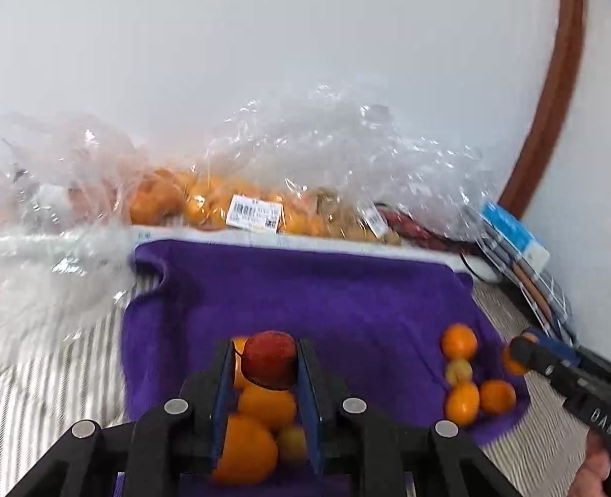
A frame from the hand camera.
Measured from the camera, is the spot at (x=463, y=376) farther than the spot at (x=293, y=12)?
no
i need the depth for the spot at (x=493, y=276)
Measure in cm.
around 42.1 centimeters
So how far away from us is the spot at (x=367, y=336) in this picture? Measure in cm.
around 26.8 centimeters
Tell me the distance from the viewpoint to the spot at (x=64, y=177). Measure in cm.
around 16.5 centimeters
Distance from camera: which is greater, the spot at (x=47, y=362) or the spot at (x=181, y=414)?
the spot at (x=47, y=362)
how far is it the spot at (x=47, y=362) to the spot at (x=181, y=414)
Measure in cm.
around 17.7 centimeters
